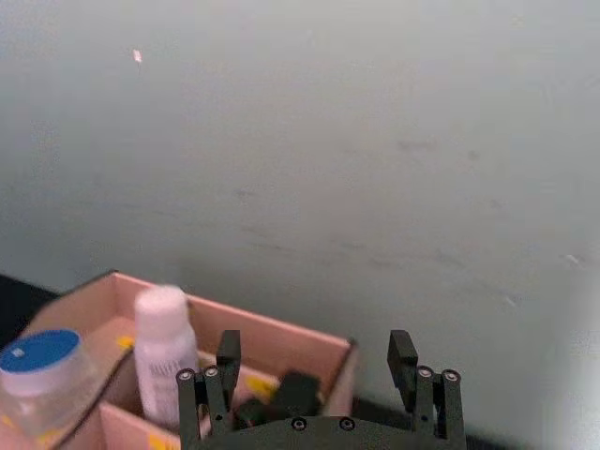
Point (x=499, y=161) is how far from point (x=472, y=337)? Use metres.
Approx. 0.172 metres.
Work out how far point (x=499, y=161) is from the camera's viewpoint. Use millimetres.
Approx. 302 millimetres.
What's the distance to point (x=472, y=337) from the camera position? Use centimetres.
Approx. 35.9 centimetres.
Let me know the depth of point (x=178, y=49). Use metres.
Approx. 0.381 metres.
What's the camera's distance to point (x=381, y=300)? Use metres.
Approx. 0.386 metres.
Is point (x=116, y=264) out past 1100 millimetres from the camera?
No.
